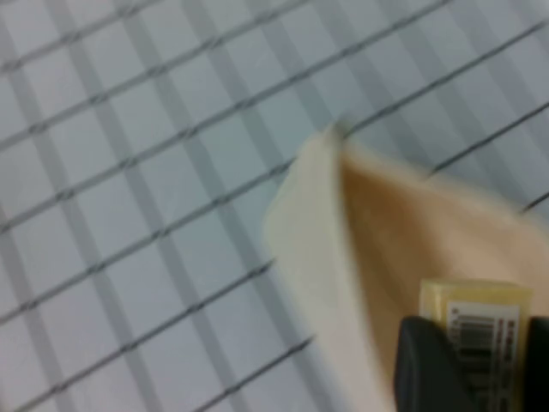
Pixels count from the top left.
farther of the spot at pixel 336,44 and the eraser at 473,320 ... spot at pixel 336,44
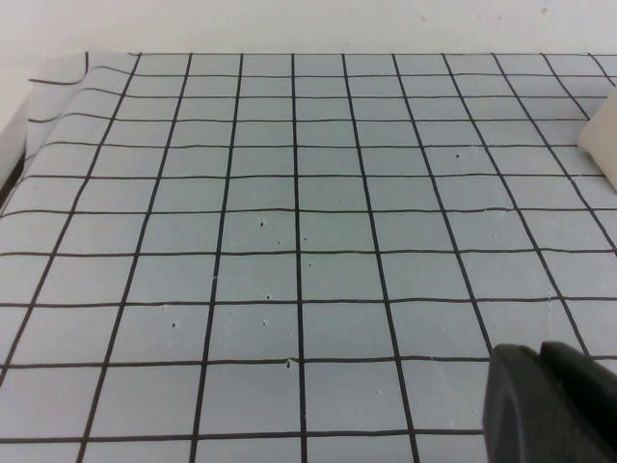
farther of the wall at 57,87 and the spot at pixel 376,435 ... wall at 57,87
